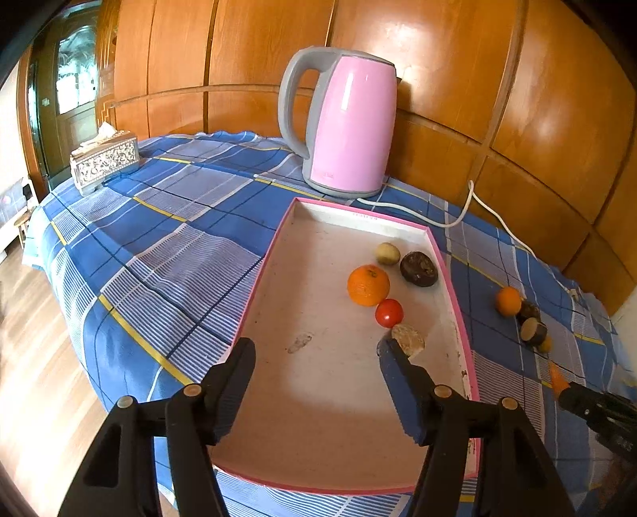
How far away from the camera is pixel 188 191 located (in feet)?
1.176

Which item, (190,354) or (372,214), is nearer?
(190,354)

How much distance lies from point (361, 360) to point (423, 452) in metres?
0.096

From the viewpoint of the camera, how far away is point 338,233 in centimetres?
31.1

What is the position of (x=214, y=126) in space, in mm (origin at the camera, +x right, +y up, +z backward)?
(-319, 471, -612)

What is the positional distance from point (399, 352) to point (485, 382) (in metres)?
0.179

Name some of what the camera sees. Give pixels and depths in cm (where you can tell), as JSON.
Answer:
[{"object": "pink kettle", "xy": [346, 123], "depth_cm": 30.5}, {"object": "dark brown fruit", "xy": [419, 269], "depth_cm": 25.5}, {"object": "red tomato", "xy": [389, 313], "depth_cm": 20.5}, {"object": "pale cut slice", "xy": [408, 340], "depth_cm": 18.3}, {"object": "pale round fruit", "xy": [387, 253], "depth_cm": 27.0}, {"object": "patterned tissue box", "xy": [104, 161]}]

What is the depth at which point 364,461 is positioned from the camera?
0.134 m

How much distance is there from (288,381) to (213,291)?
4.46 inches

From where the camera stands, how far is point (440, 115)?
38.0 centimetres

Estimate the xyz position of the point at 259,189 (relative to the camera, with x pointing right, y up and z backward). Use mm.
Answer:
(-93, 143, -377)

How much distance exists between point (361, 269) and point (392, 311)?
4.7cm

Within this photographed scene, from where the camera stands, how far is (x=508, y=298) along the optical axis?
9.81 inches

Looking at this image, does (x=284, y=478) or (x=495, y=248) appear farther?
(x=495, y=248)

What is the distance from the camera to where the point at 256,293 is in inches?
7.73

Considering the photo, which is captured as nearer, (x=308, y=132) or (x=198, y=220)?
(x=198, y=220)

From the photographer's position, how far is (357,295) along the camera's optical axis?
0.216 metres

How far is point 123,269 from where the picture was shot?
8.60 inches
